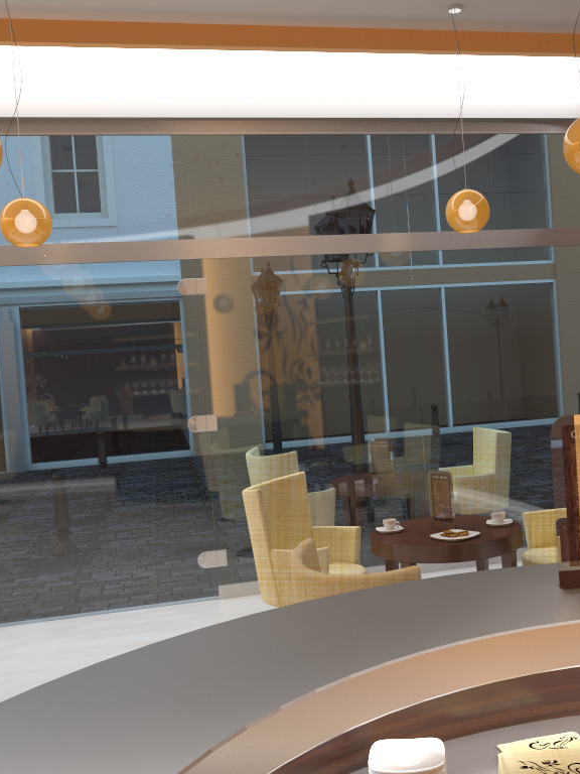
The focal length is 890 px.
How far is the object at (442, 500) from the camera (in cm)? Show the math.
Endpoints: (437, 470), (441, 530)
Actual size ~ 34.5 cm
Size in pixels = sqrt((441 - 437)**2 + (530 - 470)**2) = 60 px
Depth = focal length * actual size / size in pixels = 890 * 34.5 / 60 = 511.8 cm
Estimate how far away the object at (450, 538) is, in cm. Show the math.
Endpoints: (430, 535), (479, 535)
Actual size ~ 26.6 cm
Size in pixels = 479 - 430 = 49 px
Depth = focal length * actual size / size in pixels = 890 * 26.6 / 49 = 483.1 cm
